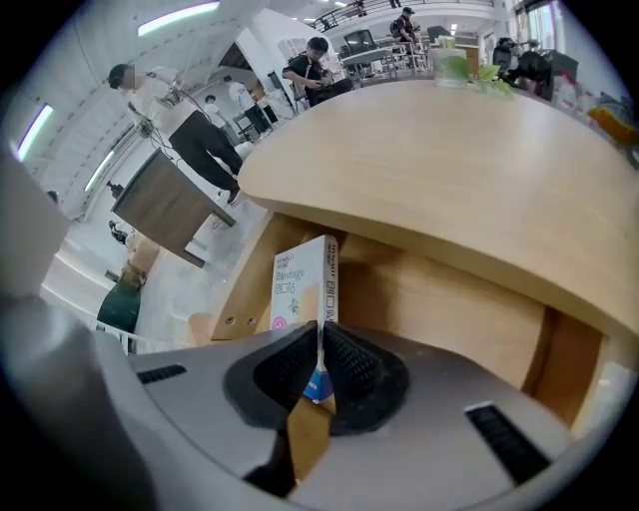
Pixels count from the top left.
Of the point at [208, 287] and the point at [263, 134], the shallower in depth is the point at [208, 287].
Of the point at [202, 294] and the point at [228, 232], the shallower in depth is the point at [202, 294].
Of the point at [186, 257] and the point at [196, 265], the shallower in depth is the point at [186, 257].
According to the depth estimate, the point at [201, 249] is 46.3 inches from the camera.
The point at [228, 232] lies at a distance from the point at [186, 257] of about 15.1 inches.
